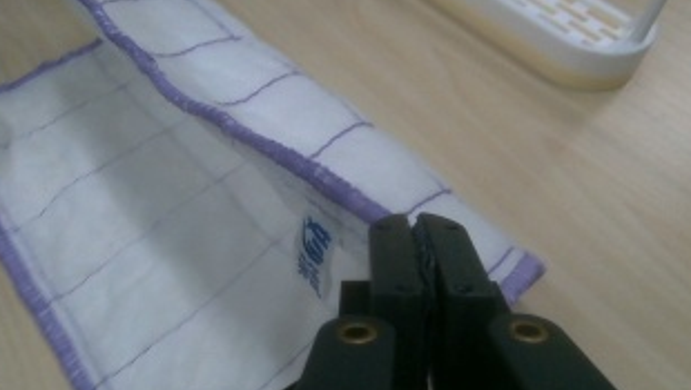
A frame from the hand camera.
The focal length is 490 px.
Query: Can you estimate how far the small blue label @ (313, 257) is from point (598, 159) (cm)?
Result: 15.3 centimeters
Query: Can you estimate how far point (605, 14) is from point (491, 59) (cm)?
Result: 7.5 centimeters
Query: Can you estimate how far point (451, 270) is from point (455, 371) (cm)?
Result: 1.6 centimeters
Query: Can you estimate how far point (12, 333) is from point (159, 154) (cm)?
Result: 9.6 centimeters
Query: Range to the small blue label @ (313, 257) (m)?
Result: 0.186 meters
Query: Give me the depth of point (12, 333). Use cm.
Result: 18.6 centimeters
